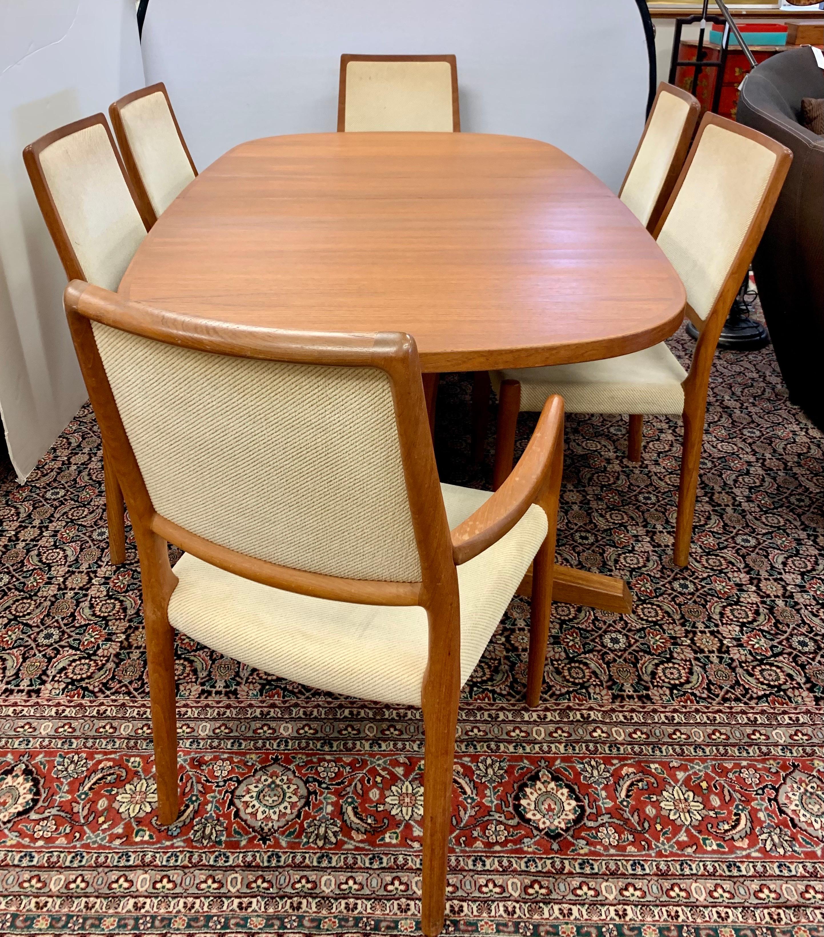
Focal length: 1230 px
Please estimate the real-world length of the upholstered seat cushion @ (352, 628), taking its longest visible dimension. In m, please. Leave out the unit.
0.51
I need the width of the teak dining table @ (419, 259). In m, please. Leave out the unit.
0.98
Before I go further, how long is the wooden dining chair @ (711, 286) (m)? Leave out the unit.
0.88
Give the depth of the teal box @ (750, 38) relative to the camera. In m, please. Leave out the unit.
4.52
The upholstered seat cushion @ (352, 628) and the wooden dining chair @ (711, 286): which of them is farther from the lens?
wooden dining chair
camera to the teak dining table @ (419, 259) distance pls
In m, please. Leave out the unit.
2.25
